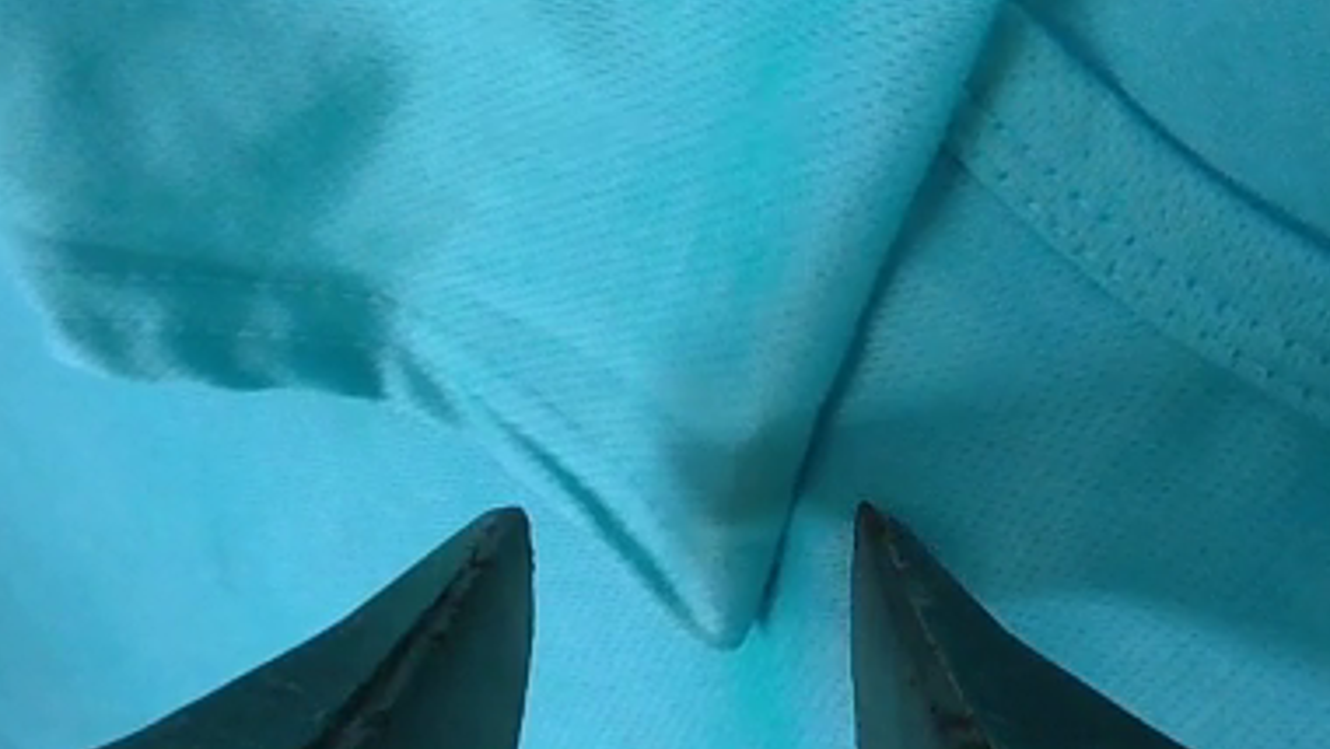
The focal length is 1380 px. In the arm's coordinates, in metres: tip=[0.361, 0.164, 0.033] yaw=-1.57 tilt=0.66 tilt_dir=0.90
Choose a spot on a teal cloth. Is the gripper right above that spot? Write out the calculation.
Teal cloth: at (1303, 278)
Spot straight below the gripper: (754, 484)
Error right in the picture ~ 0.054 m
Error up in the picture ~ 0.037 m
Picture right, in the arm's axes = (cos(yaw), sin(yaw)) = (cos(-1.57), sin(-1.57)) = (0.001, -1.000)
Picture up, in the arm's axes = (-sin(yaw), cos(yaw)) = (1.000, 0.001)
Move = error right * picture right + error up * picture up = 0.054 * (0.001, -1.000) + 0.037 * (1.000, 0.001) = (0.037, -0.054) m
Target = tip + move = (0.361, 0.164) + (0.037, -0.054) = (0.398, 0.110) m
Length of the move = sqrt(0.037**2 + (-0.054)**2) = 0.065 m
Lined up (within 0.02 m)? 0.065 >= 0.02, so no
